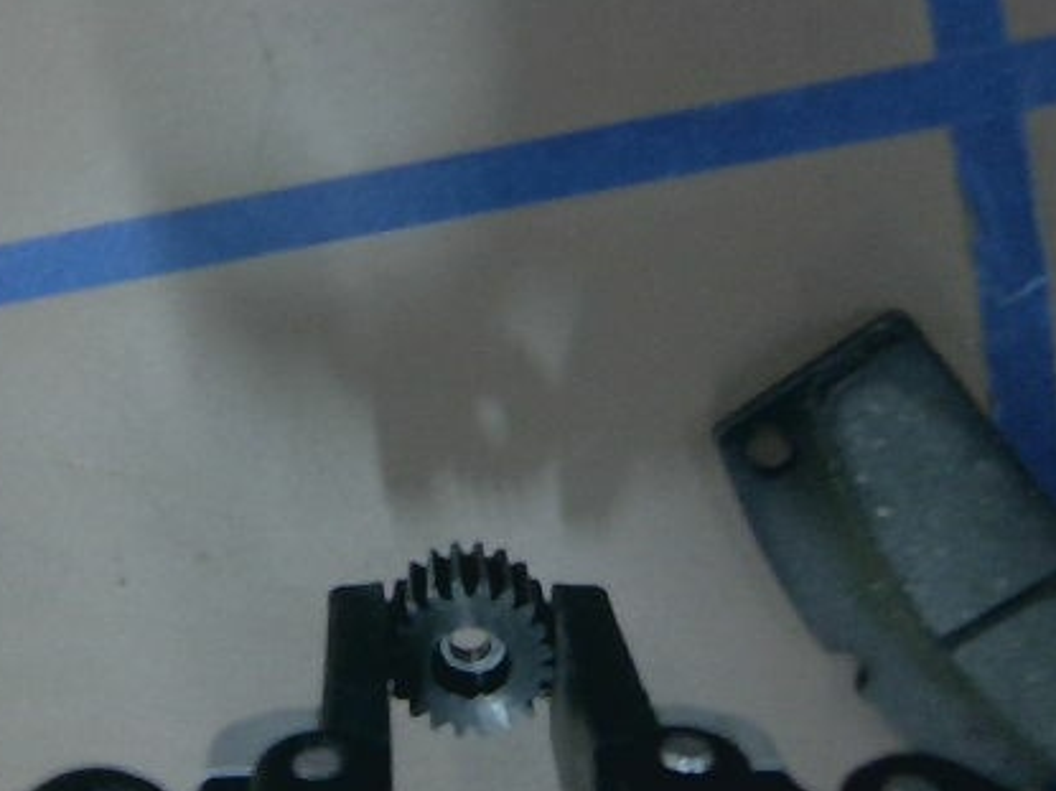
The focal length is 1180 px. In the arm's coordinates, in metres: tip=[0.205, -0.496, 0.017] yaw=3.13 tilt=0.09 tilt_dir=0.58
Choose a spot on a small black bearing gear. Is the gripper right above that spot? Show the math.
Small black bearing gear: at (472, 660)
Going straight down, the gripper lands at: (467, 659)
Error right in the image ≈ 0.001 m
Error up in the image ≈ 0.008 m
Image right, in the arm's axes = (cos(yaw), sin(yaw)) = (cos(3.13), sin(3.13)) = (-1.000, 0.012)
Image up, in the arm's axes = (-sin(yaw), cos(yaw)) = (-0.012, -1.000)
Move = error right × image right + error up × image up = 0.001 × (-1.000, 0.012) + 0.008 × (-0.012, -1.000) = (-0.001, -0.008) m
Target = tip + move = (0.205, -0.496) + (-0.001, -0.008) = (0.204, -0.504) m
Length of the move = √((-0.001)² + (-0.008)²) = 0.008 m
Lined up (within 0.02 m)? 0.008 < 0.02, so yes
